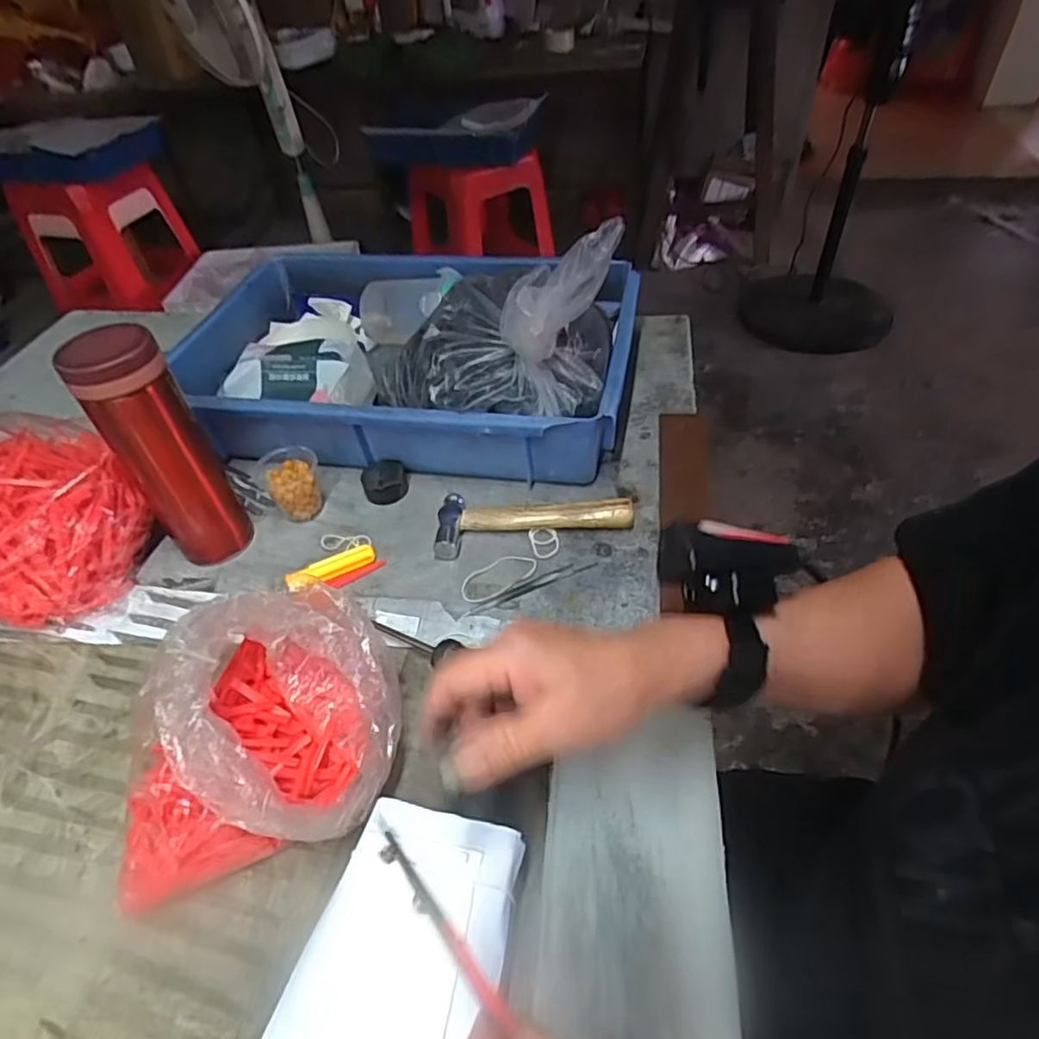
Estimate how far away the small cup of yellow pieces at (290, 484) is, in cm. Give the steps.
Opposite edges: (293, 446), (293, 521)
Physical span across the line of sight ≈ 6.4 cm
Span in the image = 521 - 446 = 75 px
Focal length ≈ 640 px
Depth = focal length × physical span / span in the image = 640 × 6.4 / 75 = 54.6 cm
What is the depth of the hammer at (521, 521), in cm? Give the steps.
Opposite edges: (436, 528), (633, 526)
Physical span across the line of sight ≈ 15.8 cm
Span in the image = √((633 - 436)² + (528 - 526)²) = 197 px
Depth = focal length × physical span / span in the image = 640 × 15.8 / 197 = 51.3 cm
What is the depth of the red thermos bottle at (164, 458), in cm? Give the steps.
Opposite edges: (88, 330), (238, 554)
Physical span across the line of sight ≈ 20.2 cm
Span in the image = √((238 - 88)² + (554 - 330)²) = 270 px
Depth = focal length × physical span / span in the image = 640 × 20.2 / 270 = 47.9 cm
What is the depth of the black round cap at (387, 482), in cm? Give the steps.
Opposite edges: (360, 482), (409, 482)
Physical span across the line of sight ≈ 4.3 cm
Span in the image = 409 - 360 = 49 px
Depth = focal length × physical span / span in the image = 640 × 4.3 / 49 = 56.2 cm
